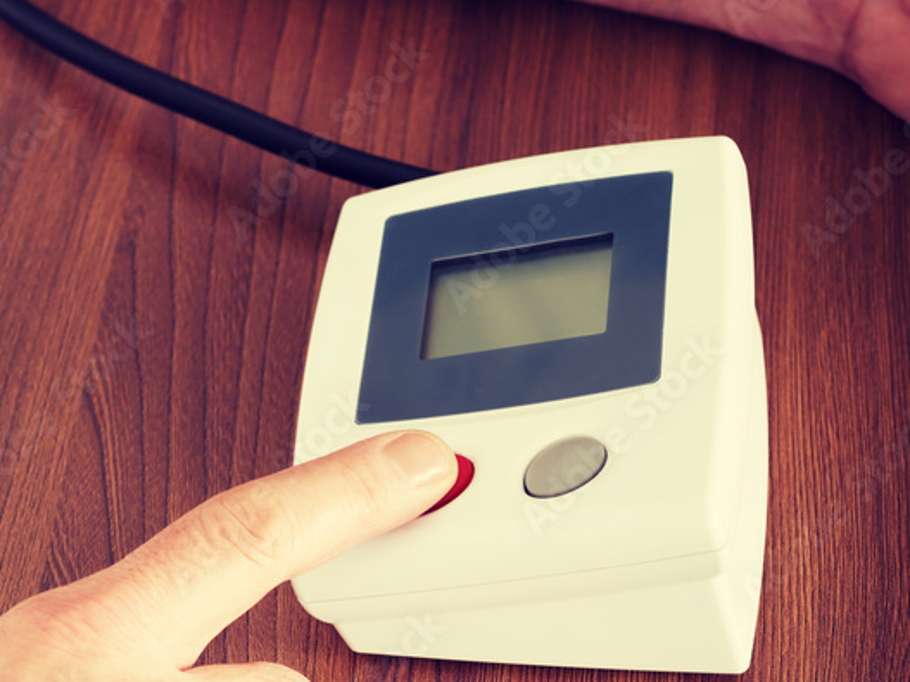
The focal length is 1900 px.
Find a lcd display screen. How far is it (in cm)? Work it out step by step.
Location: (517, 297)
Opposite edges: (423, 320), (610, 275)
Size in the image = √((610 - 423)² + (320 - 275)²) = 192 px
Real size ≈ 4.8 cm
Depth = focal length × real size / size in the image = 1900 × 4.8 / 192 = 47.5 cm
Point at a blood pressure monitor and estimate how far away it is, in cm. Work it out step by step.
Location: (551, 411)
Opposite edges: (551, 157), (556, 660)
Size in the image = √((556 - 551)² + (660 - 157)²) = 503 px
Real size ≈ 12.2 cm
Depth = focal length × real size / size in the image = 1900 × 12.2 / 503 = 46.1 cm
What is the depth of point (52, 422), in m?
0.532
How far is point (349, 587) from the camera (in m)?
0.460
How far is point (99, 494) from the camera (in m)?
0.517
